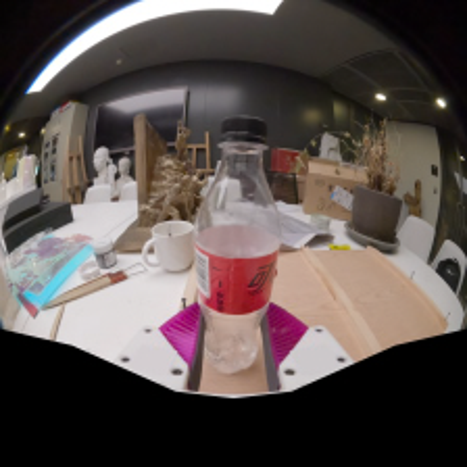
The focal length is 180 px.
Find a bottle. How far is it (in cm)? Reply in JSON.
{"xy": [236, 226], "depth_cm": 8.8}
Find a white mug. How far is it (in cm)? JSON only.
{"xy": [171, 242], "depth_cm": 32.6}
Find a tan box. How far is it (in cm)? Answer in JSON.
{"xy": [324, 176], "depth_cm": 77.9}
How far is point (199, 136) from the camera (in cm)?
218.0
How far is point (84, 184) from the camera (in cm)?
194.5
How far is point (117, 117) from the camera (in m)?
1.80
